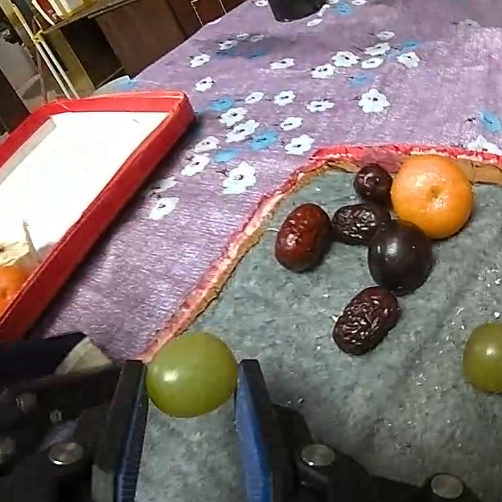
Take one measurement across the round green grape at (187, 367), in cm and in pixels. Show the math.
True span ~ 2.2 cm
Endpoints: (174, 338), (208, 413)
Span in pixels = sqrt((208 - 174)**2 + (413 - 338)**2) = 82 px
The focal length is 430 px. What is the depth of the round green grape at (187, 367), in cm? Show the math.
Depth = focal length * true span / span in pixels = 430 * 2.2 / 82 = 11.5 cm
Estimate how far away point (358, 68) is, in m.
0.299
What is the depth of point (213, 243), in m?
0.233
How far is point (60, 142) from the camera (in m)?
0.407
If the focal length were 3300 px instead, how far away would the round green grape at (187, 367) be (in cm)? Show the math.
Depth = focal length * true span / span in pixels = 3300 * 2.2 / 82 = 88.5 cm
